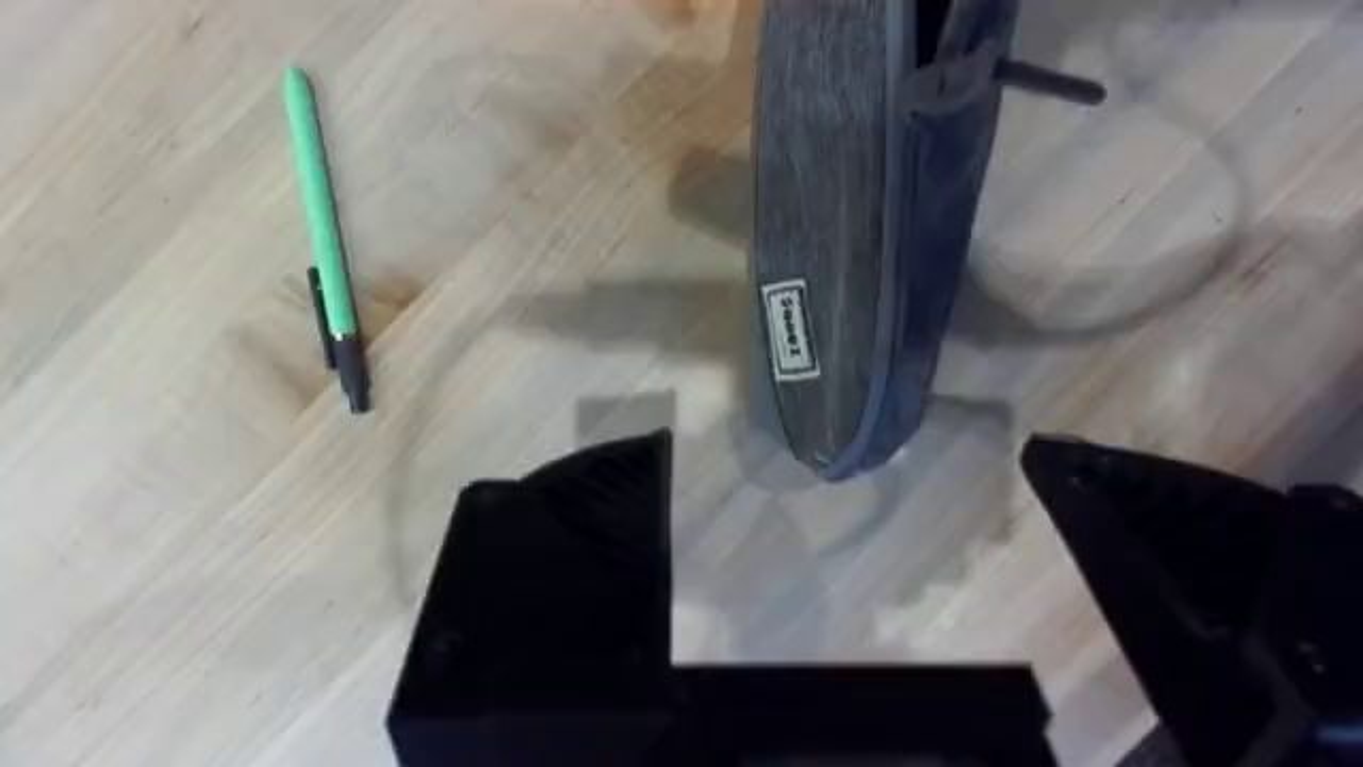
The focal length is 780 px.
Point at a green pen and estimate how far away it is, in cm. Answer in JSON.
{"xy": [320, 235], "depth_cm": 32.1}
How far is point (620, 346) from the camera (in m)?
0.332
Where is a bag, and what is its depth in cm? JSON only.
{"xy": [840, 214], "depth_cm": 25.0}
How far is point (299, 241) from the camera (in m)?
0.329
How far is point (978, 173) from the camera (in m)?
0.288
